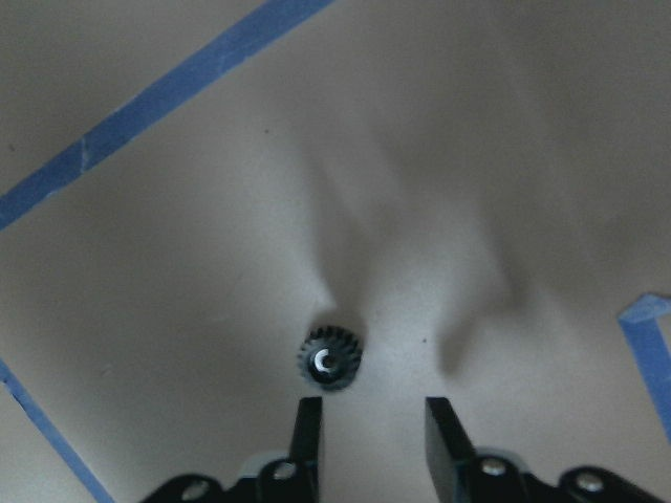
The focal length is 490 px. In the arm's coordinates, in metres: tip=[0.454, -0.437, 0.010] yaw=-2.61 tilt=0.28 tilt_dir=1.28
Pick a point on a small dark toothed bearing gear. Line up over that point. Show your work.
Small dark toothed bearing gear: pixel (329, 356)
Where the gripper would land: (381, 391)
Error right in the picture ≈ -0.018 m
Error up in the picture ≈ 0.014 m
Picture right, in the arm's axes = (cos(yaw), sin(yaw)) = (cos(-2.61), sin(-2.61)) = (-0.862, -0.507)
Picture up, in the arm's axes = (-sin(yaw), cos(yaw)) = (0.507, -0.862)
Move = error right · picture right + error up · picture up = -0.018 · (-0.862, -0.507) + 0.014 · (0.507, -0.862) = (0.023, -0.003) m
Goal = tip + move = (0.454, -0.437) + (0.023, -0.003) = (0.477, -0.440) m
Distance to move = √(0.023² + (-0.003)²) = 0.023 m
Lined up before moving (within 0.02 m)? 0.023 ≥ 0.02, so no
